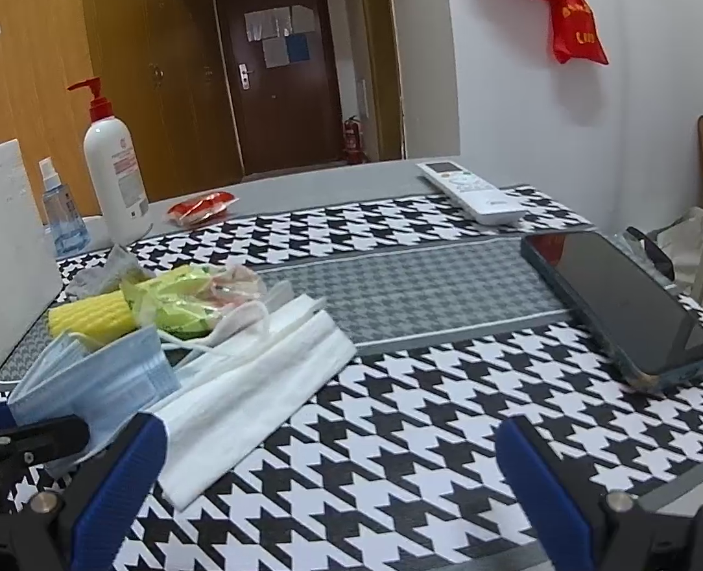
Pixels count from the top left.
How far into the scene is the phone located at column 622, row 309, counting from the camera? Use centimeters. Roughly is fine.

19 centimeters.

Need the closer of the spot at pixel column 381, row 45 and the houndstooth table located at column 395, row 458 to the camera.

The houndstooth table located at column 395, row 458.

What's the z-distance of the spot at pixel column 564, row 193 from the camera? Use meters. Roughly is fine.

1.39 meters.

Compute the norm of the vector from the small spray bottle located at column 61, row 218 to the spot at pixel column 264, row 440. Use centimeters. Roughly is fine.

43 centimeters.

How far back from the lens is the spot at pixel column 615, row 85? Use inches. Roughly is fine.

46 inches.

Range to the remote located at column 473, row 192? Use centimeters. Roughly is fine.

36 centimeters.

